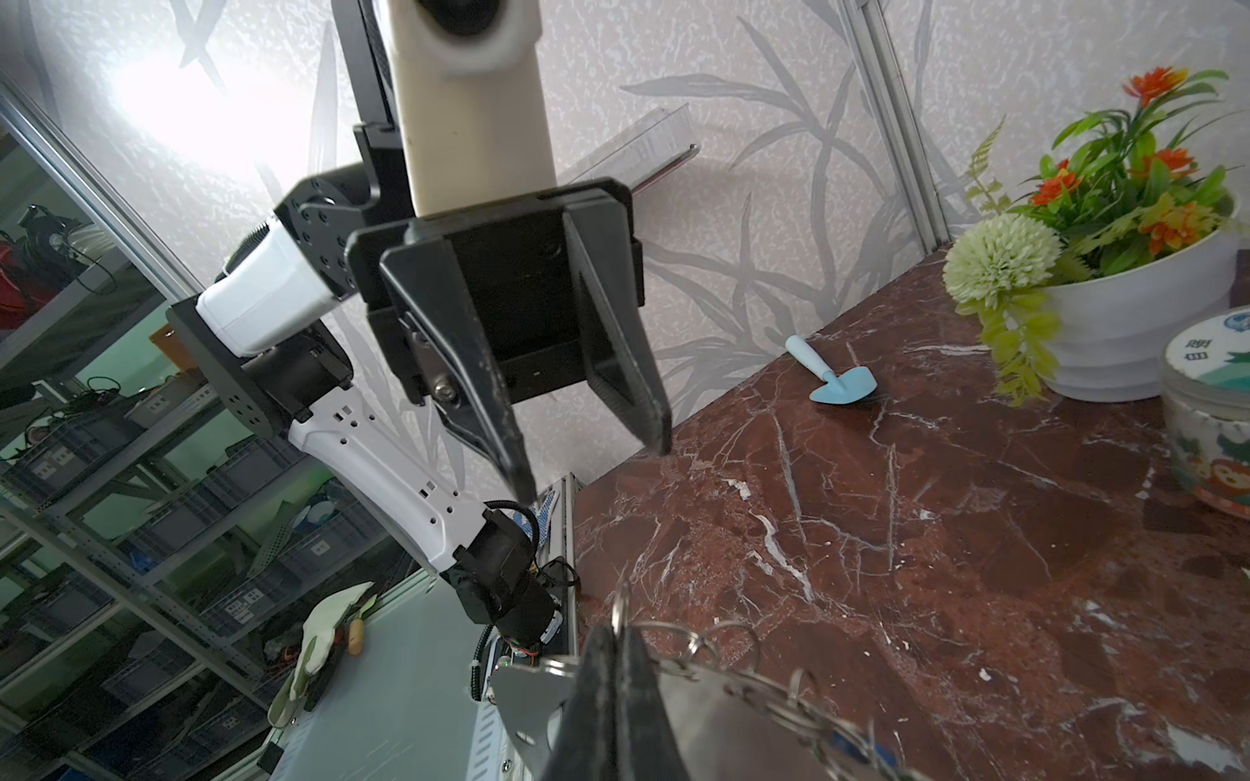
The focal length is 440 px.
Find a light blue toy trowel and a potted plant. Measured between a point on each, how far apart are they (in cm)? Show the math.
Light blue toy trowel: pixel (844, 388), depth ≈ 53.5 cm
Potted plant: pixel (1117, 272), depth ≈ 29.7 cm
Gap in the image plane ≈ 9.2 cm
Depth gap = 53.5 - 29.7 = 23.8 cm
Straight-line distance = sqrt(gap in the image plane^2 + depth gap^2) = sqrt(9.2^2 + 23.8^2) = 25.5 cm
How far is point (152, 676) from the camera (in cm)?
221.4
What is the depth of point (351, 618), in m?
0.81
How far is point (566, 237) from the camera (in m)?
0.15
